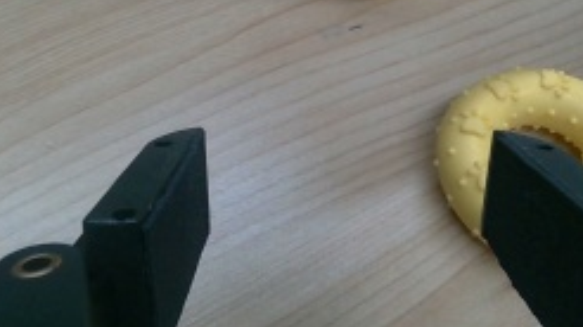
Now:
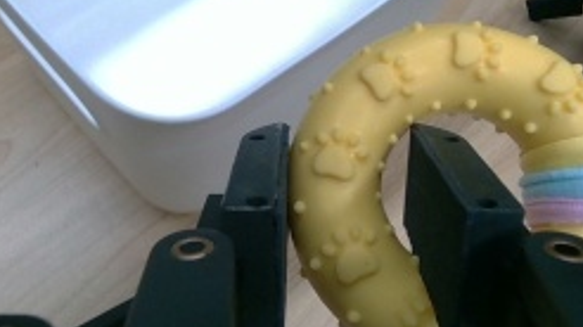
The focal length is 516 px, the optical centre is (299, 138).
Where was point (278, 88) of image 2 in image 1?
out of view
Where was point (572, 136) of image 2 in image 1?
moved
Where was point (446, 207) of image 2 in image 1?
on the gripper
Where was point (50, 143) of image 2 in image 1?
out of view
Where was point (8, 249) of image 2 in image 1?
out of view
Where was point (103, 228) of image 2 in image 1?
out of view
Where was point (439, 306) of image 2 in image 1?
on the gripper
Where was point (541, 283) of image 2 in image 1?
on the gripper
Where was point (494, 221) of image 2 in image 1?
on the gripper
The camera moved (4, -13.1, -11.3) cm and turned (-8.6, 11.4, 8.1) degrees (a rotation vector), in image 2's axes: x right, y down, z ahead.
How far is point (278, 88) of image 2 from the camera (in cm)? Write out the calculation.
Same point in image 1: out of view, so can't triangulate
Estimated depth ≈ 20.2 cm
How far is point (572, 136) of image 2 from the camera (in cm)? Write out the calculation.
Same point in image 1: it moved, so can't triangulate
Estimated depth ≈ 8.9 cm
